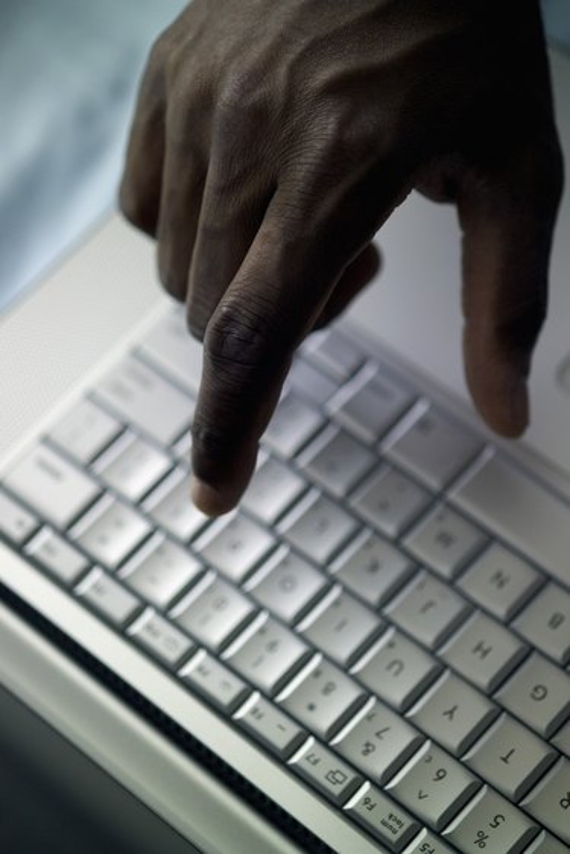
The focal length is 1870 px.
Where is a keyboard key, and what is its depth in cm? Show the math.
Location: (146, 401)
Edges: (108, 374), (187, 429)
Size in pixels = √((187 − 108)² + (429 − 374)²) = 96 px
Real size ≈ 2.7 cm
Distance from the camera = focal length × real size / size in pixels = 1870 × 2.7 / 96 = 52.6 cm
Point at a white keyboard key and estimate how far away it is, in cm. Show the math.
Location: (432, 445)
Edges: (389, 436), (475, 456)
Size in pixels = √((475 − 389)² + (456 − 436)²) = 88 px
Real size ≈ 2.4 cm
Distance from the camera = focal length × real size / size in pixels = 1870 × 2.4 / 88 = 51.0 cm
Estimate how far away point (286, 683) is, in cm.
50.3
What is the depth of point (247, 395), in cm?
49.0
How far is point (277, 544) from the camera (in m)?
0.516
